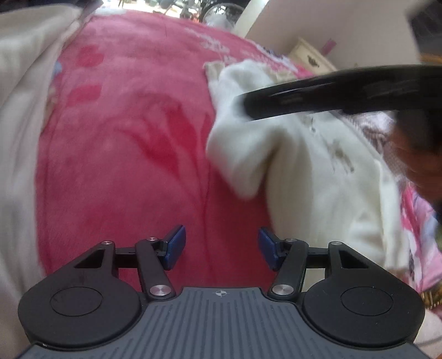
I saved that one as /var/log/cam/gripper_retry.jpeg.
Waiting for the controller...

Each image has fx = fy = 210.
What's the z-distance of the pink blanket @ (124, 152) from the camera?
17.9 cm
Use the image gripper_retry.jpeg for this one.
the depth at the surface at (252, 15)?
127.8 cm
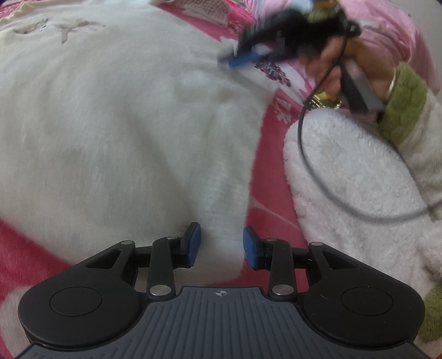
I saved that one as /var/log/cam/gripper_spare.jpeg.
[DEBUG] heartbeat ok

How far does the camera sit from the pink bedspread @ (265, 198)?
21.6 cm
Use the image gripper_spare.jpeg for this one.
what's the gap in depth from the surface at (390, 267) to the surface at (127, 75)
4.8 cm
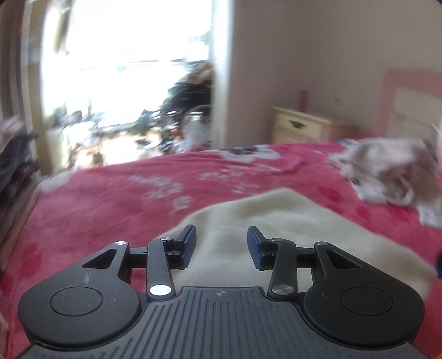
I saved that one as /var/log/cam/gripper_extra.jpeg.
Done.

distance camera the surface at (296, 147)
72.6 cm
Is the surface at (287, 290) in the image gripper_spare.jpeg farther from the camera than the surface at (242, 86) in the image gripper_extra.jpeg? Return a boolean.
false
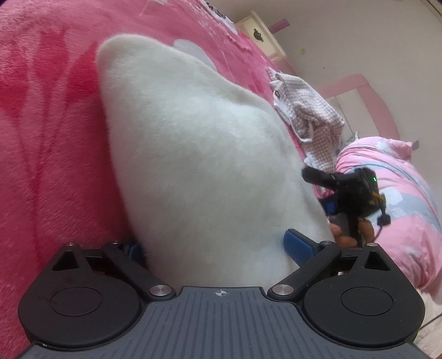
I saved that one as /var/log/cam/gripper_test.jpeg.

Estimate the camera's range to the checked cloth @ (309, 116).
61.5 cm
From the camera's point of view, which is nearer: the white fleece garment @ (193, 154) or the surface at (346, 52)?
the white fleece garment @ (193, 154)
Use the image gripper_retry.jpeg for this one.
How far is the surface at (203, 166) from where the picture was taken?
21.5 cm
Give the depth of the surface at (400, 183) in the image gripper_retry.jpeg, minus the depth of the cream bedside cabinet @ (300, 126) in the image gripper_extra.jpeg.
-81.1 cm
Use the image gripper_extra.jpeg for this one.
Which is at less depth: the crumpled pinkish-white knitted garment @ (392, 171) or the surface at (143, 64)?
the crumpled pinkish-white knitted garment @ (392, 171)
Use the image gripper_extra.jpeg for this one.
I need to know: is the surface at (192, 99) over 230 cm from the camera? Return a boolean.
false
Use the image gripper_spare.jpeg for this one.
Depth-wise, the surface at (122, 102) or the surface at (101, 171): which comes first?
the surface at (101, 171)
